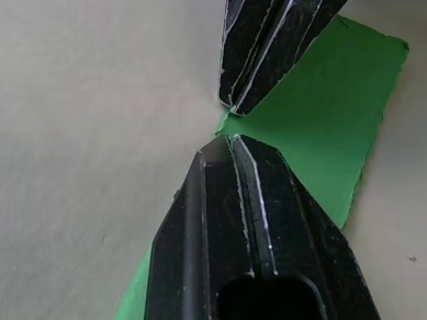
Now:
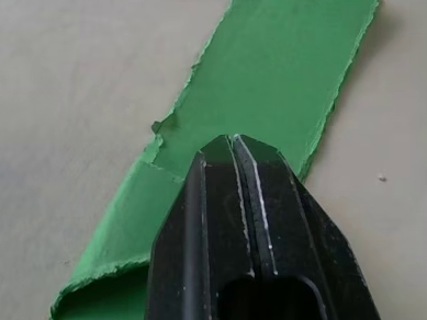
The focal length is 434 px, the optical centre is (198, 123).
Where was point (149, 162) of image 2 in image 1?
hidden
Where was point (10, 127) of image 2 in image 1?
[20, 193]
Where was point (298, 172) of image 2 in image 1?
hidden
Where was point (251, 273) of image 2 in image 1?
on the gripper
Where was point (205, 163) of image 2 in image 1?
on the gripper
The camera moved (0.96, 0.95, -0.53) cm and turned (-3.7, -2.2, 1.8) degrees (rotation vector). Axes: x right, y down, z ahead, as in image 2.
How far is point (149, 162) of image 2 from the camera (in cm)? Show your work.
In image 1: hidden, so can't triangulate
Depth ≈ 10.2 cm
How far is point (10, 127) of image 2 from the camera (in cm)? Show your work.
In image 1: (20, 193)
Lens distortion: small
Corrected for the turn = (20, 193) rotated by (3.7, 2.2, -1.8) degrees = (42, 169)
Parallax in y = 169 - 127 = 42 px
Pixels from centre = 169 - 123 = 46 px
Depth = (focal length · move down - pixels from centre · move ahead) / parallax = (434 · 0.95 - 46 · (-0.53)) / 42 = (412.3 - (-24.38)) / 42 = 436.68 / 42 = 10.4 cm
